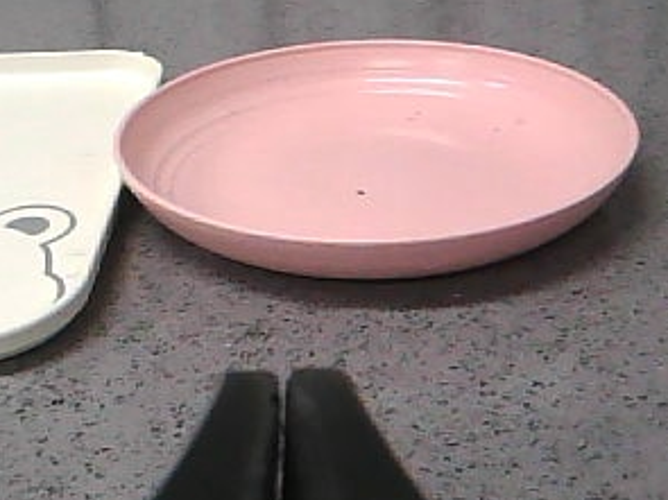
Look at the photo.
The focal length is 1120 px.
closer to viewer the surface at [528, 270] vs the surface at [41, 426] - the surface at [41, 426]
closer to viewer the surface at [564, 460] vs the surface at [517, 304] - the surface at [564, 460]
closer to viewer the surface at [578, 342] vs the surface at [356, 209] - the surface at [578, 342]
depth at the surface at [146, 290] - 374 millimetres
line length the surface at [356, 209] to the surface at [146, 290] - 85 millimetres
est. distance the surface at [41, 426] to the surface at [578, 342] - 159 millimetres
